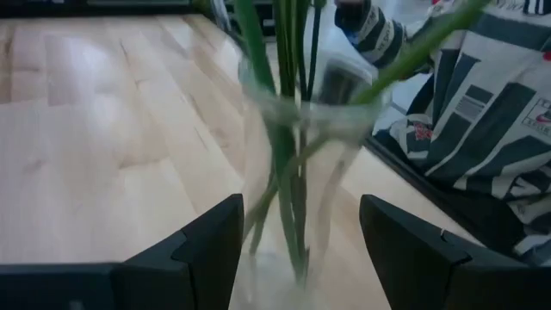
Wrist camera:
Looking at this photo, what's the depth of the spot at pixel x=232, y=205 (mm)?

93

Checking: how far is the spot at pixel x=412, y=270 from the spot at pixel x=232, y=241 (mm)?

52

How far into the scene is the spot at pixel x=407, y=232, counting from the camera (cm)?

7.4

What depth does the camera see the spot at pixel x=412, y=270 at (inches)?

2.8

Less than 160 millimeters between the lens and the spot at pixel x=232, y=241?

yep

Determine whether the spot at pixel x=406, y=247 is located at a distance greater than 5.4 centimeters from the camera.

yep

